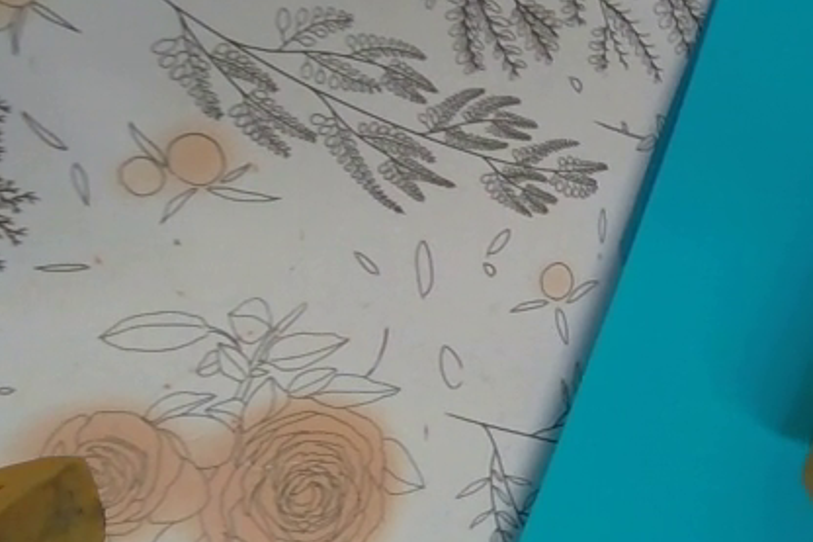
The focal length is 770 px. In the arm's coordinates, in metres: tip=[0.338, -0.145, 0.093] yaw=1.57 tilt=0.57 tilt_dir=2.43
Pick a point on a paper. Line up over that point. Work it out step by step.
Paper: pixel (763, 286)
Where the gripper would land: (324, 354)
Offset right in the image ≈ 0.118 m
Offset up in the image ≈ 0.008 m
Image right, in the arm's axes = (cos(yaw), sin(yaw)) = (cos(1.57), sin(1.57)) = (0.001, 1.000)
Image up, in the arm's axes = (-sin(yaw), cos(yaw)) = (-1.000, 0.001)
Move = offset right × image right + offset up × image up = 0.118 × (0.001, 1.000) + 0.008 × (-1.000, 0.001) = (-0.008, 0.118) m
Target = tip + move = (0.338, -0.145) + (-0.008, 0.118) = (0.330, -0.027) m
Distance to move = √((-0.008)² + 0.118²) = 0.118 m
Lined up before the move (within 0.02 m)? 0.118 ≥ 0.02, so no
